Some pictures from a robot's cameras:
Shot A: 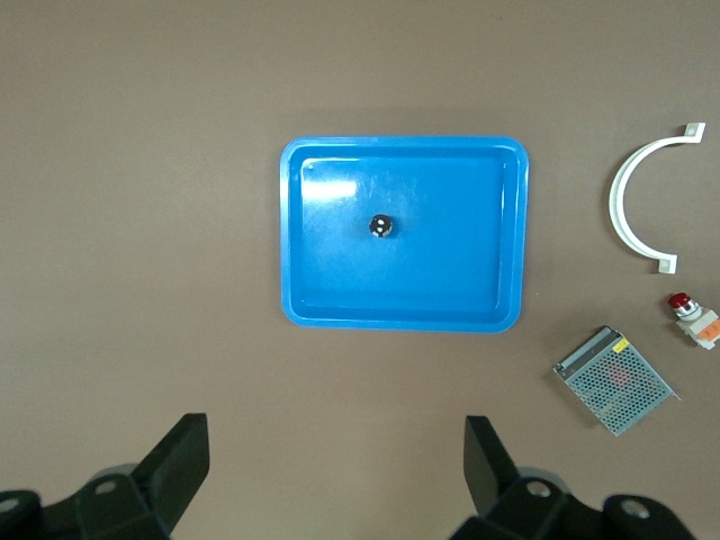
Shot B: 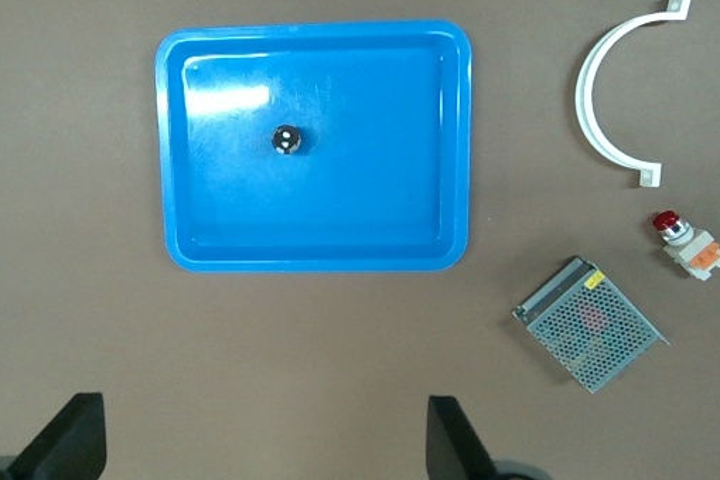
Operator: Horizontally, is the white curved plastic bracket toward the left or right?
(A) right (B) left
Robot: A
